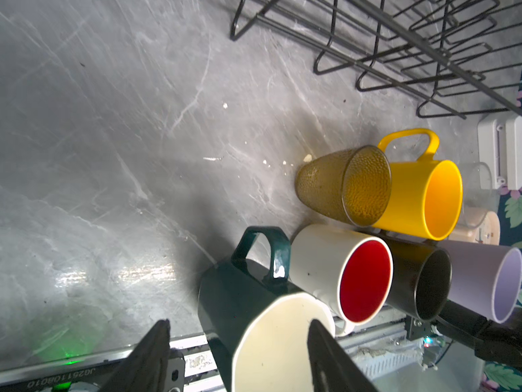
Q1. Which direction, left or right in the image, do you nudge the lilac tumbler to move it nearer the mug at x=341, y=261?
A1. left

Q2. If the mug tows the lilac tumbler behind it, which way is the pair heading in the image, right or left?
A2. left

